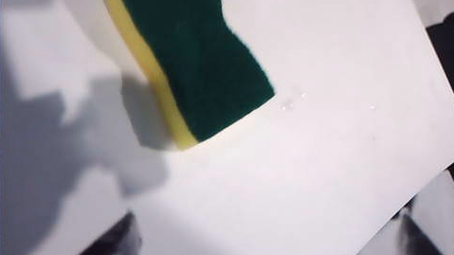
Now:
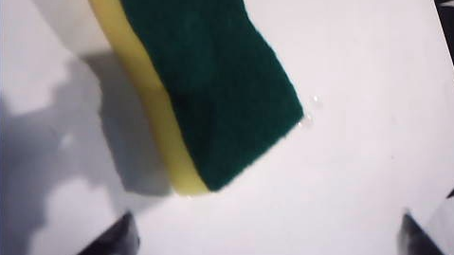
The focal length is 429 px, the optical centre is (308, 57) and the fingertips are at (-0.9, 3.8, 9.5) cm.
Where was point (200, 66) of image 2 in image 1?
[189, 57]
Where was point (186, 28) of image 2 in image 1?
[177, 32]
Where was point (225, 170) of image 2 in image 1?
[208, 127]
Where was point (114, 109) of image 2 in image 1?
[131, 89]
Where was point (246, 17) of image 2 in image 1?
[224, 23]
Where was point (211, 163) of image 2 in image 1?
[197, 121]
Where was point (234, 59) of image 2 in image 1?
[215, 53]
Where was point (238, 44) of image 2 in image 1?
[218, 42]
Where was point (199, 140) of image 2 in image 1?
[188, 106]
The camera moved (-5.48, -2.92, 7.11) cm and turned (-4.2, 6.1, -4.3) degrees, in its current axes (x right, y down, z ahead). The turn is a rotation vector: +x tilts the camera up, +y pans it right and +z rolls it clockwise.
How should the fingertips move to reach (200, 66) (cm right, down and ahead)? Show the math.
Same point in image 1: (189, 57)
Lens distortion: small
Corrected for the turn = (189, 57) rotated by (4.2, -6.1, 4.3) degrees = (139, 14)
Shift in x = 139 - 200 = -61 px
Pixels from centre = 139 - 308 = -169 px
Depth = (focal length * move right - pixels from centre * move ahead) / shift = (429 * (-5.48) - (-169) * 7.11) / (-61) = (-2350.92 - (-1201.59)) / (-61) = -1149.33 / (-61) = 18.8 cm
Right of the camera = (x - centre x) * depth / focal length = (200 - 308) * 18.8 / 429 = -4.7 cm
Down from the camera = (y - centre y) * depth / focal length = (66 - 57) * 18.8 / 429 = 0.4 cm
Offset = (right, down, depth) - fingertips = (-4.7, 0.4, 18.8) - (-0.9, 3.8, 9.5) = (-3.8, -3.4, 9.3) cm
Would the fingertips close on that exact spot? no
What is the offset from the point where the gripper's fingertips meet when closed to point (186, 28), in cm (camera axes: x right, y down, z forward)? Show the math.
Same point in image 1: (177, 32)
Lens distortion: small
Corrected for the turn = (177, 32) rotated by (4.2, -6.1, 4.3) degrees = (128, -13)
Shift in x = 128 - 186 = -58 px
Pixels from centre = 128 - 308 = -180 px
Depth = (focal length * move right - pixels from centre * move ahead) / shift = (429 * (-5.48) - (-180) * 7.11) / (-58) = (-2350.92 - (-1279.8)) / (-58) = -1071.12 / (-58) = 18.5 cm
Right of the camera = (x - centre x) * depth / focal length = (186 - 308) * 18.5 / 429 = -5.3 cm
Down from the camera = (y - centre y) * depth / focal length = (28 - 57) * 18.5 / 429 = -1.3 cm
Offset = (right, down, depth) - fingertips = (-5.3, -1.3, 18.5) - (-0.9, 3.8, 9.5) = (-4.4, -5.1, 9.0) cm
Would the fingertips close on that exact spot? no
